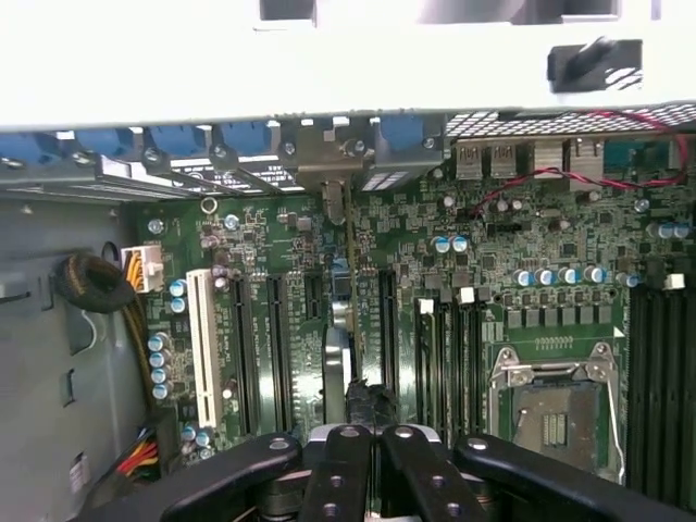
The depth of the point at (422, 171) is 5.6 in.
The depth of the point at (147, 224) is 9.2 in.
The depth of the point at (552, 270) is 9.4 in.
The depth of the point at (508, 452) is 3.8 in.
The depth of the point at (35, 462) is 6.4 in.
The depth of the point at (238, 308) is 9.4 in.
